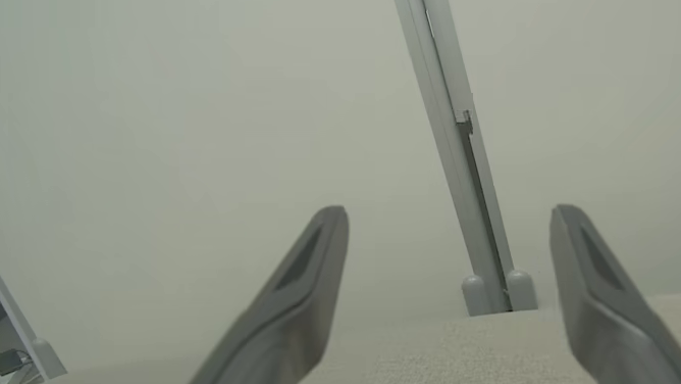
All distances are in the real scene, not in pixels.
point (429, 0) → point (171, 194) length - 55.5 cm
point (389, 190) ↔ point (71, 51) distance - 56.3 cm
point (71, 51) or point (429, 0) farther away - point (71, 51)
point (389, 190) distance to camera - 77.9 cm
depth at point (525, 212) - 70.9 cm
